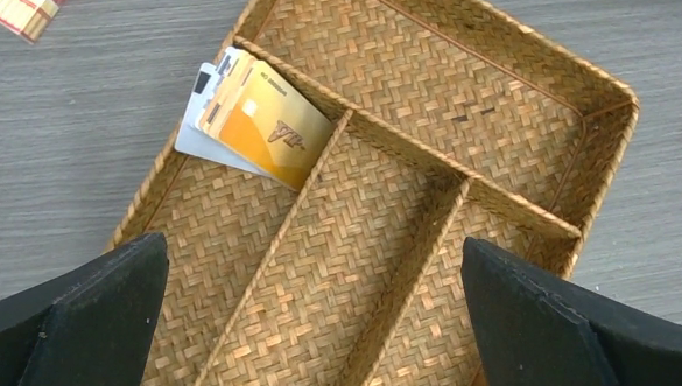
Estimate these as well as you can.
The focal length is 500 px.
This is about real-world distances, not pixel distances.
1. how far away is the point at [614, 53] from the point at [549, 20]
5.8 centimetres.
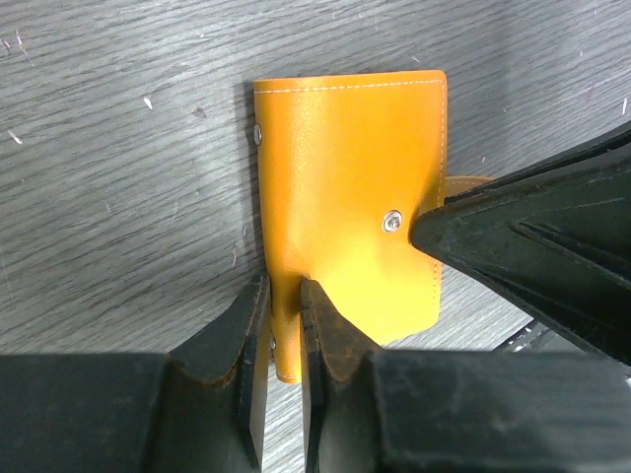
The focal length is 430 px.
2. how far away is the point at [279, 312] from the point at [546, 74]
16.7 centimetres.
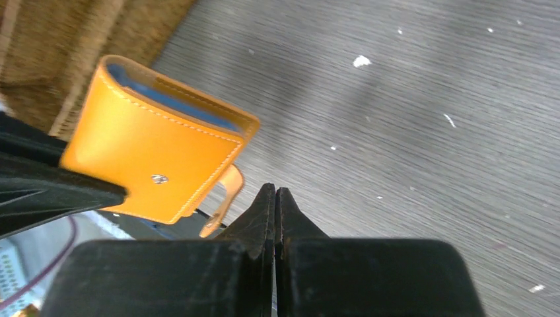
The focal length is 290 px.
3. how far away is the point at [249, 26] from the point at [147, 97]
11.7 centimetres.
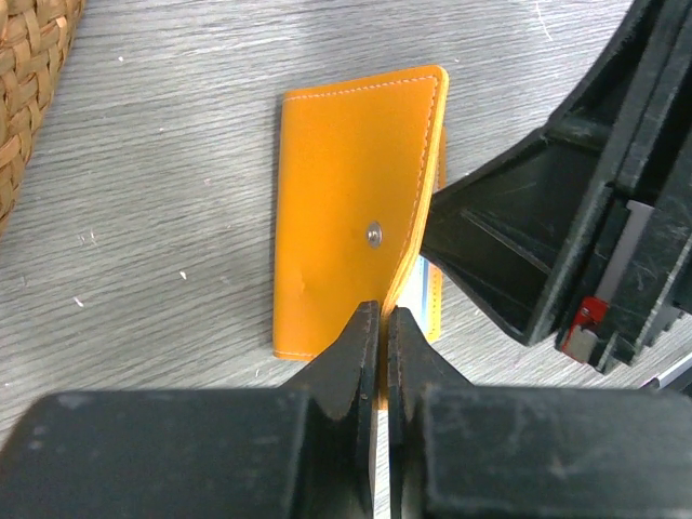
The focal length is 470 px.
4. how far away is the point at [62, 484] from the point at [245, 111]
17.3 centimetres.
